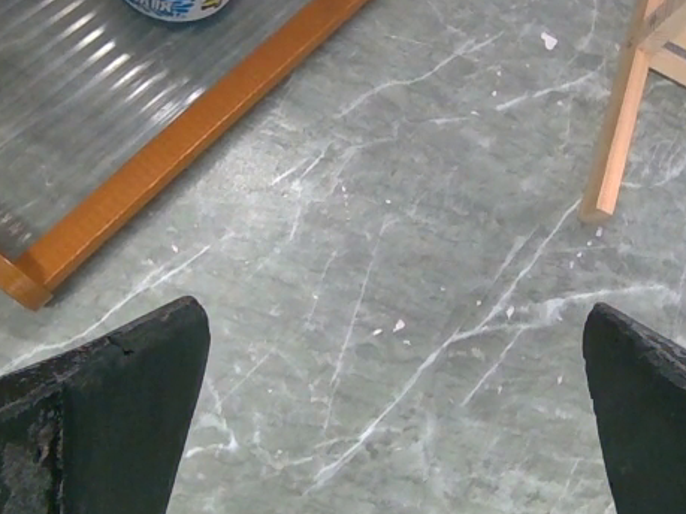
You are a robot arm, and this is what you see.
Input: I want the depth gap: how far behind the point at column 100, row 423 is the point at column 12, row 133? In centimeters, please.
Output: 24.1
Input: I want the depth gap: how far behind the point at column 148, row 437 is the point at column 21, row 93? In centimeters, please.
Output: 22.7
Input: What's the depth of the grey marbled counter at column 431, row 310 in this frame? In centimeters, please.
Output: 36.2
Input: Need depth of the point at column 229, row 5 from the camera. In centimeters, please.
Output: 38.2
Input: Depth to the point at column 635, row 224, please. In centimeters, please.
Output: 39.7
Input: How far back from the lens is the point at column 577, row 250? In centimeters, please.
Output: 38.5
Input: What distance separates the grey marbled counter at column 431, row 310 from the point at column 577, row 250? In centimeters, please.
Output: 10.4
